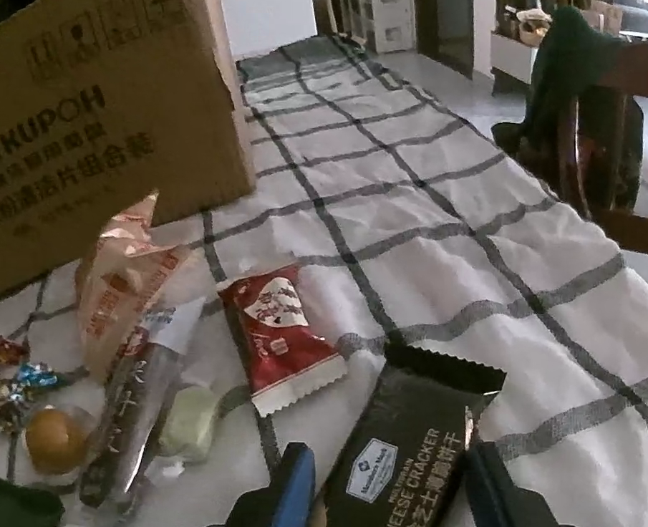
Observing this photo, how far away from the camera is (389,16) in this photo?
309.5cm

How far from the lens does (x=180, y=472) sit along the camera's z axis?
126mm

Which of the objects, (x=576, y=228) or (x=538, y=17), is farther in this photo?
(x=538, y=17)

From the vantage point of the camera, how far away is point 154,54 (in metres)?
0.185

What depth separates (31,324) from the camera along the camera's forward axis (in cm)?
21.0

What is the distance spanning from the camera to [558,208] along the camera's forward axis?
0.187 m

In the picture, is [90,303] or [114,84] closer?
[90,303]

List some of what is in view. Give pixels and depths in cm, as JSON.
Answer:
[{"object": "checked cloth", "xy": [563, 284], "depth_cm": 15.8}, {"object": "black cracker pack", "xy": [413, 485], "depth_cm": 10.5}]

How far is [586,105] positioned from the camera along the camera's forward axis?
324mm

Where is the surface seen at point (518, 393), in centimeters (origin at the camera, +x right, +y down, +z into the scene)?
(6.2, 4.1, 12.7)

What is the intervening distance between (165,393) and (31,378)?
7.7 centimetres

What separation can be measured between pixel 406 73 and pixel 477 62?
21.16 inches

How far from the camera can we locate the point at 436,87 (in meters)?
2.496

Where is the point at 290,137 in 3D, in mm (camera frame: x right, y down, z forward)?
(-26, -92, 313)

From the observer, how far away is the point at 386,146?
0.273 meters

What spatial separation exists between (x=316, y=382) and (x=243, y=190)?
13.9 centimetres

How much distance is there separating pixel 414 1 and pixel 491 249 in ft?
11.641

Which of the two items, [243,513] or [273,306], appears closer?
[243,513]
